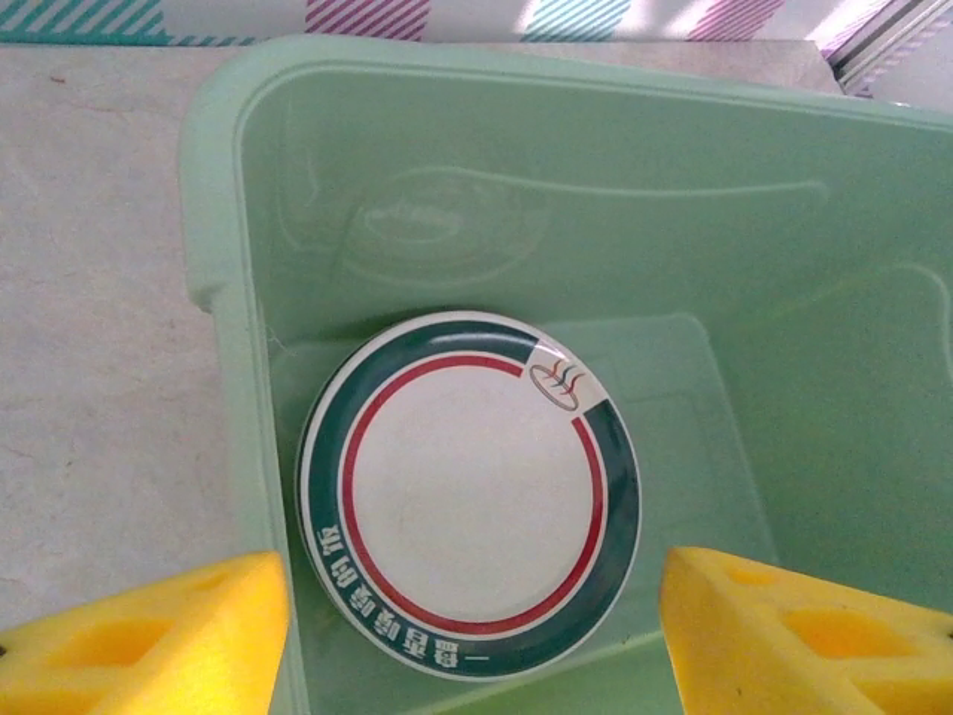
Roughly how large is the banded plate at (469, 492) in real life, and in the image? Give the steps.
Real size ≈ 17.7 cm
Edge pixels: (469, 312), (469, 679)
Size in the image = 679 − 312 = 367 px
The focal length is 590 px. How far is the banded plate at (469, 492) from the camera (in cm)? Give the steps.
Depth = focal length × real size ÷ size in the image = 590 × 17.7 ÷ 367 = 28.5 cm
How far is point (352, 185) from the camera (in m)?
0.204
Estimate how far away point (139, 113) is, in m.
0.337
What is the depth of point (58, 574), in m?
0.258
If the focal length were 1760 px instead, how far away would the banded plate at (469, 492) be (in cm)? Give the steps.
Depth = focal length × real size ÷ size in the image = 1760 × 17.7 ÷ 367 = 84.9 cm
